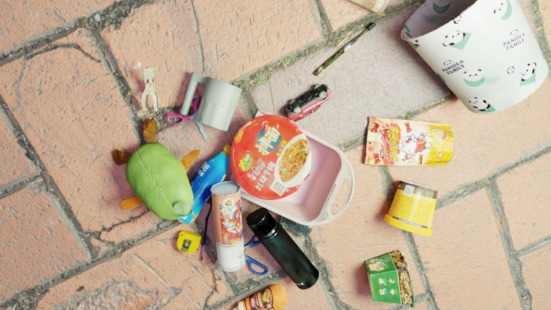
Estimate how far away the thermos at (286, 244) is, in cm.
99.7
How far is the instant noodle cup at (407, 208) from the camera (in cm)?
99.9
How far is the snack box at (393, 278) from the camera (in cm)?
104.4
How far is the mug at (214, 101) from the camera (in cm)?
90.5
